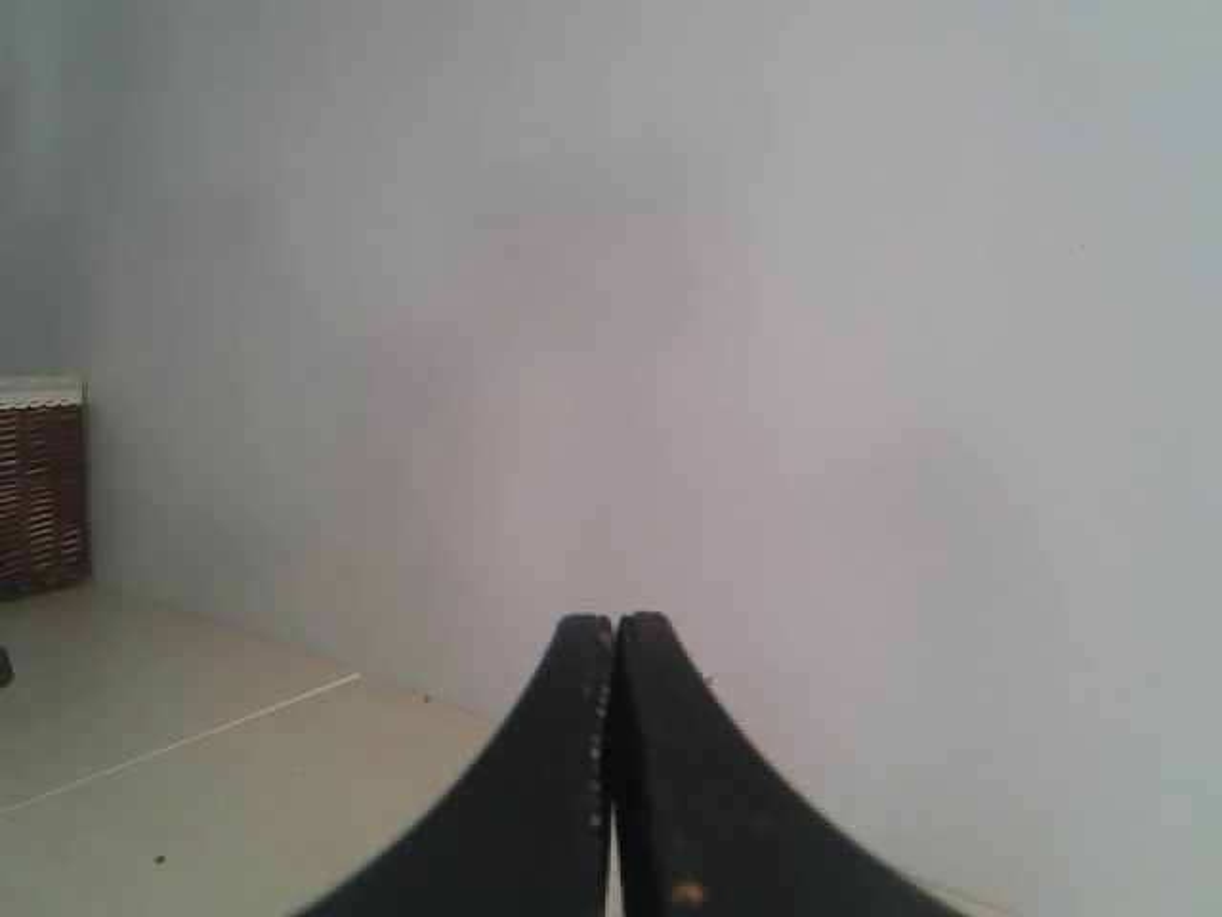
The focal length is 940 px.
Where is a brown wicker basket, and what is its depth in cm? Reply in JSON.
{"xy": [41, 478], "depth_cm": 137.6}
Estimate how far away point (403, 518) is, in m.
1.075
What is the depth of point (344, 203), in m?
1.048
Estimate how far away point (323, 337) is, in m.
1.098
